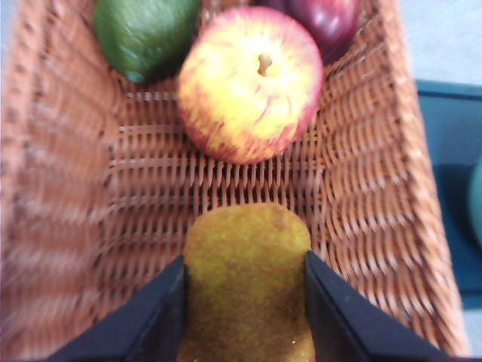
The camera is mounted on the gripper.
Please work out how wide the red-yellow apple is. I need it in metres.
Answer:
0.064
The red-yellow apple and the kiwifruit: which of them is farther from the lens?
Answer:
red-yellow apple
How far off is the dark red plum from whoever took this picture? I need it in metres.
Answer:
0.185
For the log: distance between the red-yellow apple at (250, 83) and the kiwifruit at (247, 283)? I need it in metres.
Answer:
0.088
